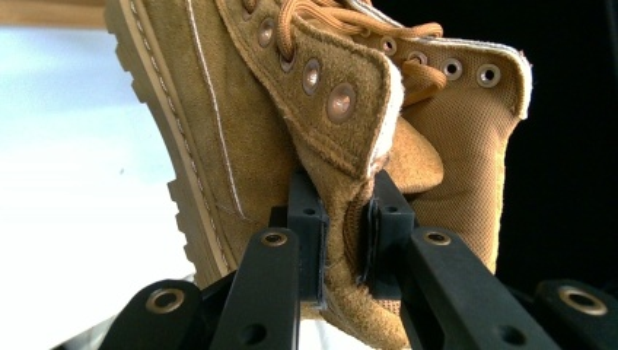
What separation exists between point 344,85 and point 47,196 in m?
0.340

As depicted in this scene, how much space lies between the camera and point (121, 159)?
0.344 meters

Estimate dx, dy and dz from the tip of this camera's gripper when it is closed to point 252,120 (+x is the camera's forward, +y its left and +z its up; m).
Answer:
(0.012, 0.032, 0.029)

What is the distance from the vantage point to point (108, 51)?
343mm

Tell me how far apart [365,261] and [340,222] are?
14 mm

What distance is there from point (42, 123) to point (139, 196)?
111 millimetres

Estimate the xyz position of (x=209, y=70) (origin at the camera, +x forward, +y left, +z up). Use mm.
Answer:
(133, 42, 44)

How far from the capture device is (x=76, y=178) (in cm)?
31.6

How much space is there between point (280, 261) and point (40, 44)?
377mm

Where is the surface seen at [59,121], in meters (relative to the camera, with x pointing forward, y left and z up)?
(0.309, 0.246, 0.053)

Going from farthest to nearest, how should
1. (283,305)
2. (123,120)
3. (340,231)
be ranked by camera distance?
1. (123,120)
2. (340,231)
3. (283,305)

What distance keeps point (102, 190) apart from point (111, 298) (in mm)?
114

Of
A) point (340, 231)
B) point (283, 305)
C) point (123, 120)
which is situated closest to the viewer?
point (283, 305)

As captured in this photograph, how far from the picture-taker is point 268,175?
0.125 meters

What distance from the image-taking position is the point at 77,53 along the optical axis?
0.323 metres

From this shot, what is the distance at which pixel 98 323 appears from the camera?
32.1 centimetres

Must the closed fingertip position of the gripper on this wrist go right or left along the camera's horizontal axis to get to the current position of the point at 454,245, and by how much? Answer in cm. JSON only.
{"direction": "right", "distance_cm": 2.3}

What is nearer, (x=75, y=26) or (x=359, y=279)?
(x=359, y=279)

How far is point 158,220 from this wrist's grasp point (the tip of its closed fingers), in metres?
0.316

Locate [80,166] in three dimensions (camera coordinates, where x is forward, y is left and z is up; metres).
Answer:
(0.319, 0.232, 0.008)

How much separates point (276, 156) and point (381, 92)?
56 mm

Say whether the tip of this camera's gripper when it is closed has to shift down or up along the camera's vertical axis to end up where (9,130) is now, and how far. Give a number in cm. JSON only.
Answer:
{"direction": "up", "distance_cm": 4.8}

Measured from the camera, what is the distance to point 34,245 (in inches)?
11.43

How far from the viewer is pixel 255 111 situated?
0.408ft

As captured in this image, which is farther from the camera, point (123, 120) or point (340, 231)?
point (123, 120)

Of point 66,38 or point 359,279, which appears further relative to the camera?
point 66,38

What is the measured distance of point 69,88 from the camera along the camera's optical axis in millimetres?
316
